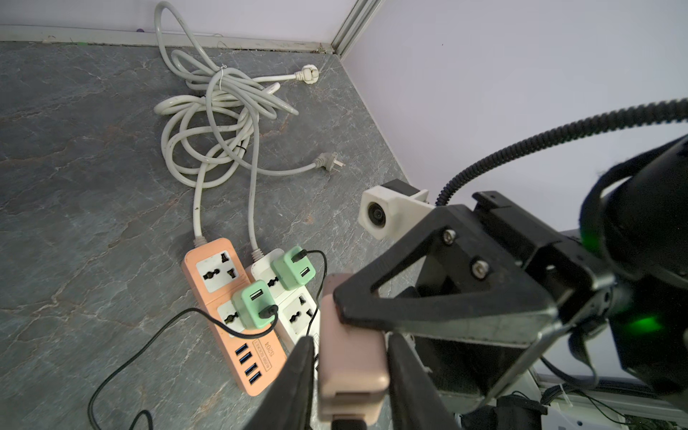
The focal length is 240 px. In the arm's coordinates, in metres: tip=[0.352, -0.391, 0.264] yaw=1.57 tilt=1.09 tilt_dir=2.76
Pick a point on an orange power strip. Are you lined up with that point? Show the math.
Orange power strip: pixel (211, 264)
Spot straight below the gripper: (226, 351)
Error right in the image: about -0.032 m
Error up in the image: about 0.079 m
Image right, in the arm's axes = (cos(yaw), sin(yaw)) = (cos(1.57), sin(1.57)) = (0.001, 1.000)
Image up, in the arm's axes = (-sin(yaw), cos(yaw)) = (-1.000, 0.001)
Move = error right * image right + error up * image up = -0.032 * (0.001, 1.000) + 0.079 * (-1.000, 0.001) = (-0.079, -0.032) m
Target = tip + move = (0.352, -0.391) + (-0.079, -0.032) = (0.273, -0.423) m
Distance to move = sqrt((-0.079)^2 + (-0.032)^2) = 0.085 m
Lined up (within 0.02 m)? 0.085 >= 0.02, so no
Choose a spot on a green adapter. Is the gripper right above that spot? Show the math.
Green adapter: pixel (292, 266)
Spot straight below the gripper: (226, 351)
Error right in the image: about 0.043 m
Error up in the image: about 0.079 m
Image right, in the arm's axes = (cos(yaw), sin(yaw)) = (cos(1.57), sin(1.57)) = (0.001, 1.000)
Image up, in the arm's axes = (-sin(yaw), cos(yaw)) = (-1.000, 0.001)
Move = error right * image right + error up * image up = 0.043 * (0.001, 1.000) + 0.079 * (-1.000, 0.001) = (-0.079, 0.043) m
Target = tip + move = (0.352, -0.391) + (-0.079, 0.043) = (0.273, -0.348) m
Distance to move = sqrt((-0.079)^2 + 0.043^2) = 0.090 m
Lined up (within 0.02 m)? 0.090 >= 0.02, so no
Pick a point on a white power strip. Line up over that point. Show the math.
White power strip: pixel (295, 302)
Spot straight below the gripper: (226, 351)
Error right in the image: about 0.070 m
Error up in the image: about 0.051 m
Image right, in the arm's axes = (cos(yaw), sin(yaw)) = (cos(1.57), sin(1.57)) = (0.001, 1.000)
Image up, in the arm's axes = (-sin(yaw), cos(yaw)) = (-1.000, 0.001)
Move = error right * image right + error up * image up = 0.070 * (0.001, 1.000) + 0.051 * (-1.000, 0.001) = (-0.051, 0.070) m
Target = tip + move = (0.352, -0.391) + (-0.051, 0.070) = (0.301, -0.321) m
Distance to move = sqrt((-0.051)^2 + 0.070^2) = 0.087 m
Lined up already (within 0.02 m)? 0.087 >= 0.02, so no
